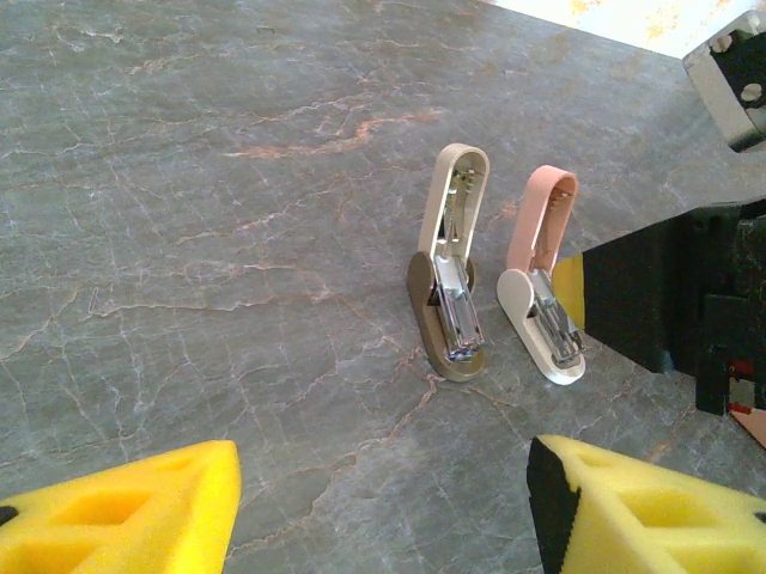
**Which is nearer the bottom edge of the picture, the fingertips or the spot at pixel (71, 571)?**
The spot at pixel (71, 571) is nearer the bottom of the picture than the fingertips.

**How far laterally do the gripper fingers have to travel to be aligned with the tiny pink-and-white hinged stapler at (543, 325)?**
Estimate: 0.085 m to the right.

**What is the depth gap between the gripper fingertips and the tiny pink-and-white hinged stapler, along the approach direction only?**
0.148 m forward.

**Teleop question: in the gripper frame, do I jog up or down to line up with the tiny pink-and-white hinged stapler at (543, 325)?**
It's down in the gripper's frame.

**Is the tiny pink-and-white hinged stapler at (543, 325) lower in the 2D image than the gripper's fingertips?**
No.

